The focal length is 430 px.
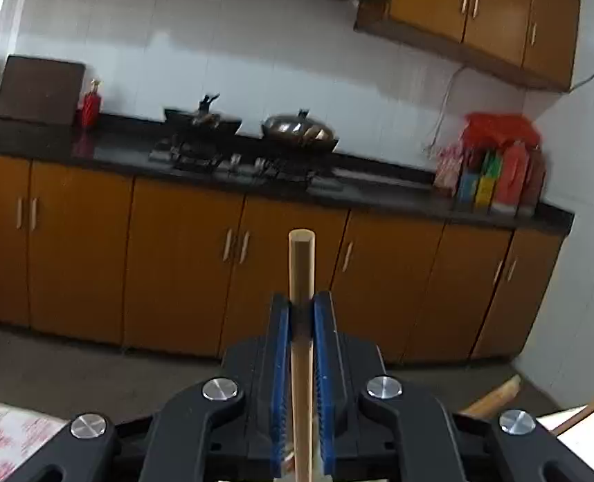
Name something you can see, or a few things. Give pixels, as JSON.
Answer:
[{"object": "single wooden chopstick", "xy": [301, 371]}]

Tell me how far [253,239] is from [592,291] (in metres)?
1.522

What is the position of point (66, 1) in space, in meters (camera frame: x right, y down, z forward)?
(-1.063, -1.063, 1.512)

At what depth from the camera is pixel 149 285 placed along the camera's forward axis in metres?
1.447

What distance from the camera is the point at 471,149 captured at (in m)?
2.029

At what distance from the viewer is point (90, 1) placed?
153.9 centimetres

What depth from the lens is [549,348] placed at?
1816 millimetres

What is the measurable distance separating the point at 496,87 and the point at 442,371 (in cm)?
153.7

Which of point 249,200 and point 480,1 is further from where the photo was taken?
point 480,1

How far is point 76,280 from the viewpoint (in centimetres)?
138.0

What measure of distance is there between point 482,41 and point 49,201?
184.8 centimetres

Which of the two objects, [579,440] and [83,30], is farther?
[83,30]

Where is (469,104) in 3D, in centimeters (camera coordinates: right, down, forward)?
(93.0, -72.0, 207.5)

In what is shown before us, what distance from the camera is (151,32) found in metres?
1.652

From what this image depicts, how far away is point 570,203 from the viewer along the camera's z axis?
5.872ft

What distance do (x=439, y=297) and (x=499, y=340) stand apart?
515 mm

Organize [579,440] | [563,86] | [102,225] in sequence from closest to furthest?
[579,440] < [102,225] < [563,86]

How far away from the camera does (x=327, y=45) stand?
183.5 cm
